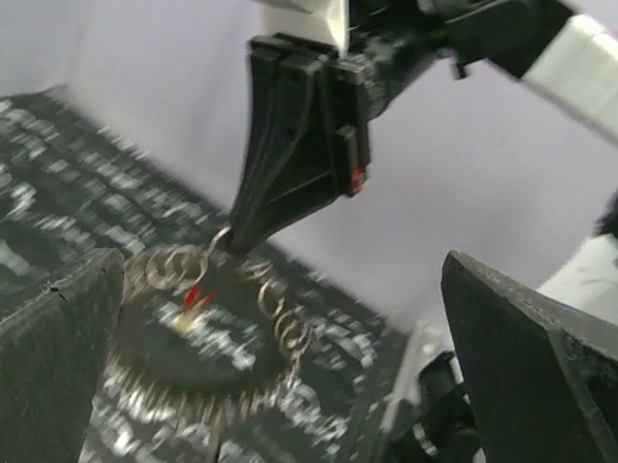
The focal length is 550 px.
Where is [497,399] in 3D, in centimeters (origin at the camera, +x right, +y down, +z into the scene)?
(3.8, 3.4, 11.5)

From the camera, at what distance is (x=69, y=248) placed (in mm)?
634

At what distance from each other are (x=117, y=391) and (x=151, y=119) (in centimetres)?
53.4

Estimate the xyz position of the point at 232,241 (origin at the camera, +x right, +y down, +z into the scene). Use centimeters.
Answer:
(-4.6, 0.6, 32.6)

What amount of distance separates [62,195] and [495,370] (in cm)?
69.2

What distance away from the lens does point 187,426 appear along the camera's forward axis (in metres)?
0.535

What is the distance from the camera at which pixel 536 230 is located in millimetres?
776

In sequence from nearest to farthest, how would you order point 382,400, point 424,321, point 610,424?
point 610,424 < point 382,400 < point 424,321

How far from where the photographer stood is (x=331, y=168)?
0.344 m

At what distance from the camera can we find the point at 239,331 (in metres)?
0.679

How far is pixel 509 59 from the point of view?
371 mm

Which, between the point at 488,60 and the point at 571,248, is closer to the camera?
the point at 488,60

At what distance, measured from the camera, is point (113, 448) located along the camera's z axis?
0.479 m

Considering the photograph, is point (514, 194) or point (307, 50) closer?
point (307, 50)

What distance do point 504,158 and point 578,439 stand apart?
0.718 metres

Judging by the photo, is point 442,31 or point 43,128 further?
point 43,128

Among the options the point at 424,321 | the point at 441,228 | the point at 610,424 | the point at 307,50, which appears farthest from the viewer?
the point at 424,321

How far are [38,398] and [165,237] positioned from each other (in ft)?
2.154

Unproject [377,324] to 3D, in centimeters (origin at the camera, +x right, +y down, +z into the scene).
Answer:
(10.1, 13.7, 82.7)

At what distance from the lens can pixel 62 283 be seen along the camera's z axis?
0.112 meters

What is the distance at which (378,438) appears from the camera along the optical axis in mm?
646

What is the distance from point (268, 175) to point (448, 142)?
50.7 cm

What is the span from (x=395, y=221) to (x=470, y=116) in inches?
7.51
